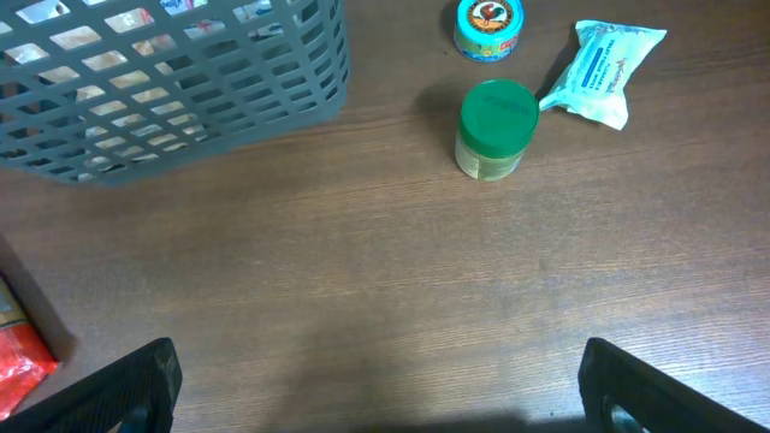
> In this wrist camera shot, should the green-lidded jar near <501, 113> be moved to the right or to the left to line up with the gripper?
Left.
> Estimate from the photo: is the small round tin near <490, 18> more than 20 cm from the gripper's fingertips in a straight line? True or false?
True.
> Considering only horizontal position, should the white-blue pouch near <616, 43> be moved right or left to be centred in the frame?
Left.
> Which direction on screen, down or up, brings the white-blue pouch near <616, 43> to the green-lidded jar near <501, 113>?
Down.
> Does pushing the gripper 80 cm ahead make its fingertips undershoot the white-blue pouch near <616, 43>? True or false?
False.
